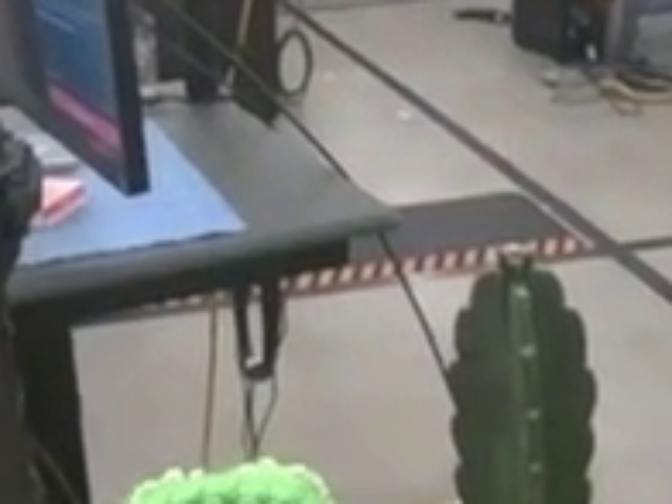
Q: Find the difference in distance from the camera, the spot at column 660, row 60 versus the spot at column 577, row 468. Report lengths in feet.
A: 16.3
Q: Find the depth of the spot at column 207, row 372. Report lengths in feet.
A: 9.5
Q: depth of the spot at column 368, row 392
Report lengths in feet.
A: 9.3
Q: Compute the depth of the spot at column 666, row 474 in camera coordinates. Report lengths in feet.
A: 8.5
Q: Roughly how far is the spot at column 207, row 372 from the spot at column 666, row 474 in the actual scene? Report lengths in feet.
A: 3.7
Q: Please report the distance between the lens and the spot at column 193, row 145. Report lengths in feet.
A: 4.6
